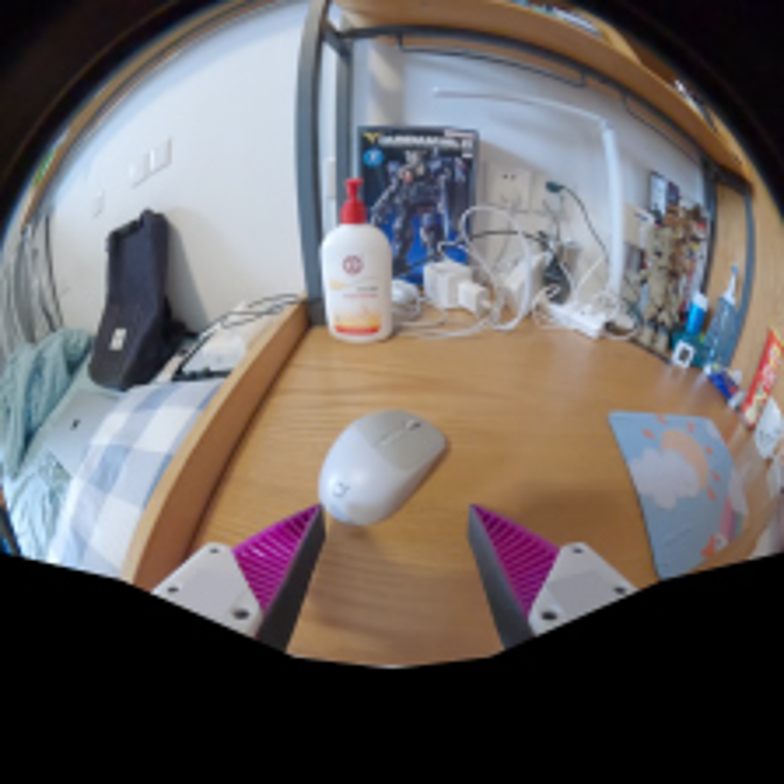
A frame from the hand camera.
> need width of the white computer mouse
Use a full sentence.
The span of the white computer mouse from edge to edge is 6.3 centimetres.
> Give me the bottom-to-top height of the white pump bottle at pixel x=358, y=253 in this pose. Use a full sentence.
In this pose, the height of the white pump bottle at pixel x=358, y=253 is 16.4 centimetres.
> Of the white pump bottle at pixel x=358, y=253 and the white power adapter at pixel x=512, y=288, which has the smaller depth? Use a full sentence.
Of the white pump bottle at pixel x=358, y=253 and the white power adapter at pixel x=512, y=288, the camera is closer to the white pump bottle.
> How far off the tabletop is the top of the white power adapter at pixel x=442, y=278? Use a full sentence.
The top of the white power adapter at pixel x=442, y=278 is 6.6 centimetres above the tabletop.
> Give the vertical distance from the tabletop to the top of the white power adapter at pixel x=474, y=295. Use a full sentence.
Measured up from the tabletop, the highest point of the white power adapter at pixel x=474, y=295 is at 4.9 centimetres.
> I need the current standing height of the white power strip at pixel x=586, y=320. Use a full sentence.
In this pose, the height of the white power strip at pixel x=586, y=320 is 4.3 centimetres.
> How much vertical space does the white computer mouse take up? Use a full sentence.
As it sits, the white computer mouse is 3.6 centimetres tall.
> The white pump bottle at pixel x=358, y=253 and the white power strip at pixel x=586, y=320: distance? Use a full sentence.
The estimated distance from the white power strip at pixel x=586, y=320 to the white pump bottle at pixel x=358, y=253 is 35.6 centimetres.
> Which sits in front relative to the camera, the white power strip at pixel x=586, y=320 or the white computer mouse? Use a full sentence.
Of the white power strip at pixel x=586, y=320 and the white computer mouse, nearest the camera position is the white computer mouse.
